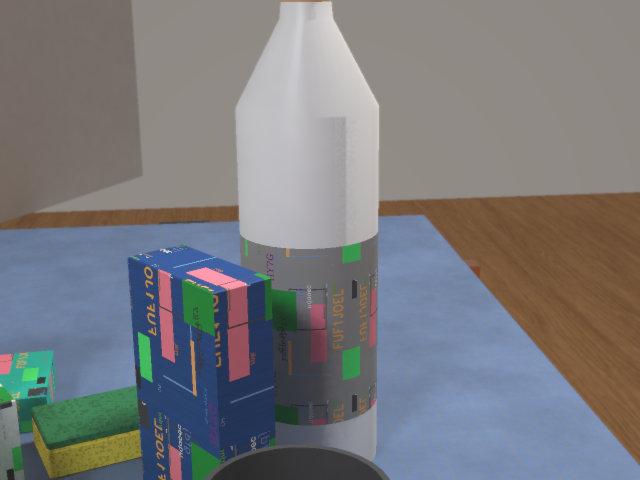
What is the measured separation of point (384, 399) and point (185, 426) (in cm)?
23.3

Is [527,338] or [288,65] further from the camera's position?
[527,338]

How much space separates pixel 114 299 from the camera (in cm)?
91.3

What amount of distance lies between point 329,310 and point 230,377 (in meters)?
0.101

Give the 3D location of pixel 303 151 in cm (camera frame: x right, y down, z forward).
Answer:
(-0.9, -5.1, 51.9)

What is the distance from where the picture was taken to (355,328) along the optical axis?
22.02 inches

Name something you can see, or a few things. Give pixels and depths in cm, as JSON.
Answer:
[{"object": "bottle", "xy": [314, 226], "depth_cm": 53.1}]

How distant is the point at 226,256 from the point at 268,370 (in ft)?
1.899

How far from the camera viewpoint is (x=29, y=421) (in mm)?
642

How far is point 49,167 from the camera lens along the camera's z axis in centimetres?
505.9

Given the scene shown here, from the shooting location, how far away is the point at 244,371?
470mm

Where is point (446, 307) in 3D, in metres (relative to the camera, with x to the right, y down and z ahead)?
(0.123, 0.066, 0.882)

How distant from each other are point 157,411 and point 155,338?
0.045 metres

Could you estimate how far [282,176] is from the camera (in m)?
0.525

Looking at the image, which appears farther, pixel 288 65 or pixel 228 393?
pixel 288 65

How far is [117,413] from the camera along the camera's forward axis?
61.2 centimetres

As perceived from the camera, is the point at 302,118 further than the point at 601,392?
No

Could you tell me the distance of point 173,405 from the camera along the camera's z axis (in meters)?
0.499
